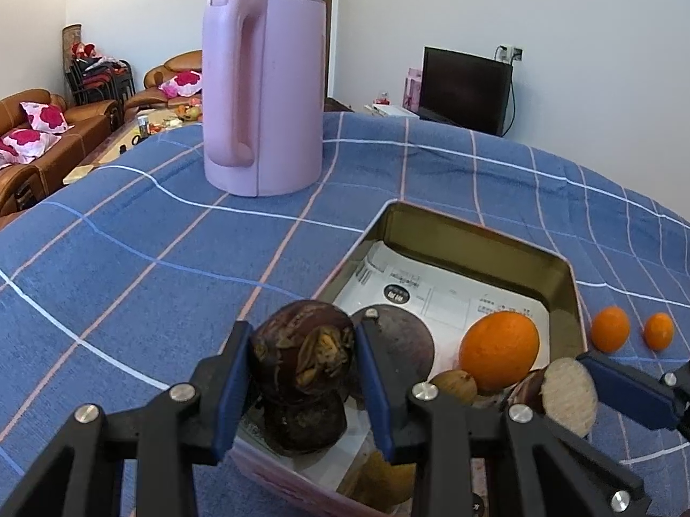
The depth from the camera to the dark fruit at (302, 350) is 10.0 centimeters.
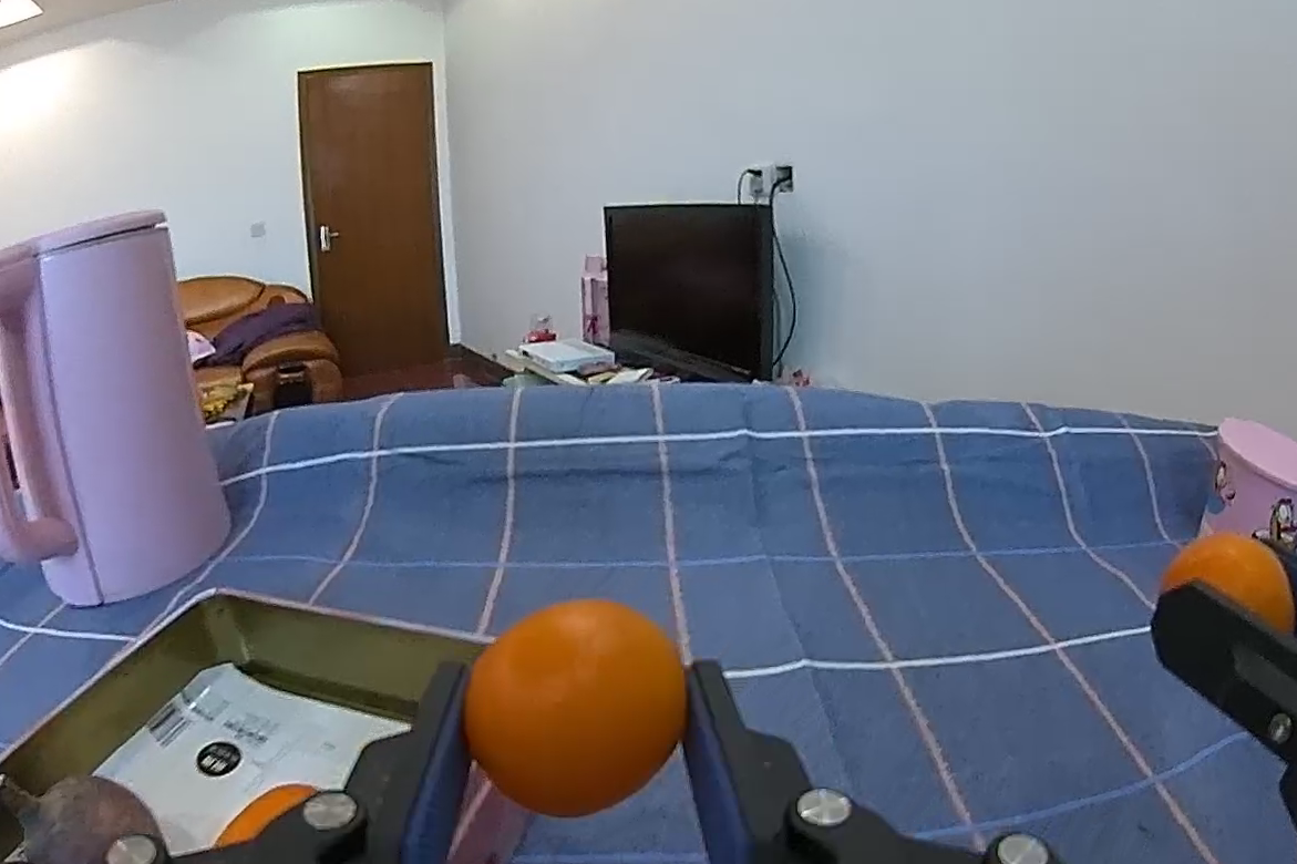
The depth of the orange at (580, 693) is 9.9 centimeters.
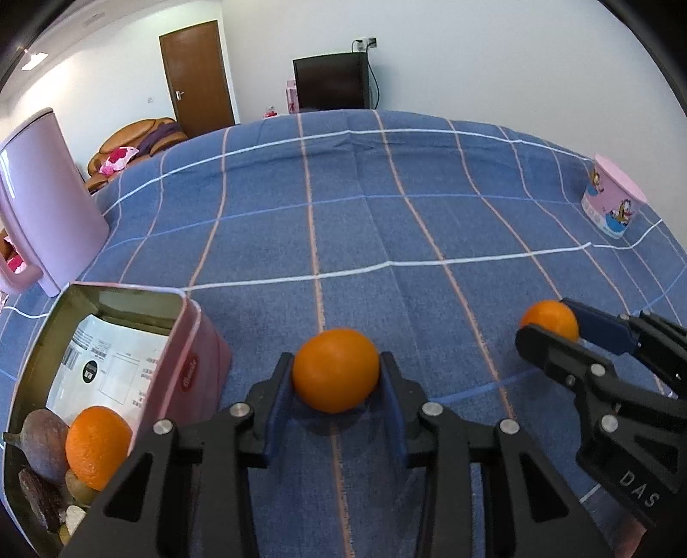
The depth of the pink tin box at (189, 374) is 9.6 centimeters.
